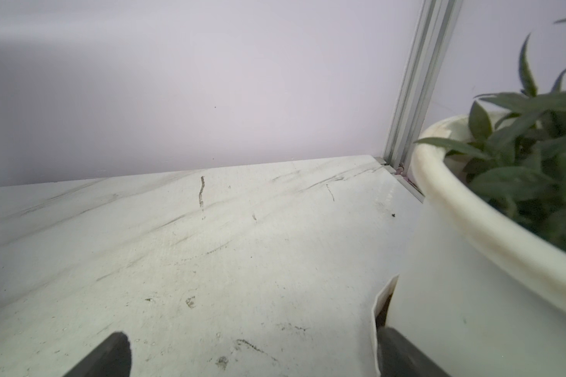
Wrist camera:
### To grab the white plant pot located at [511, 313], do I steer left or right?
Right

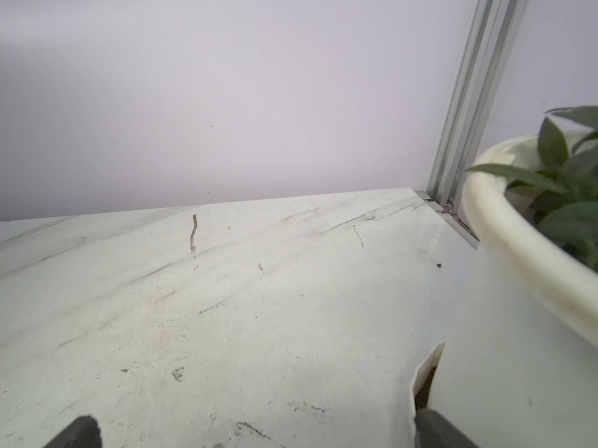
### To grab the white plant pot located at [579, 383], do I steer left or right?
Right

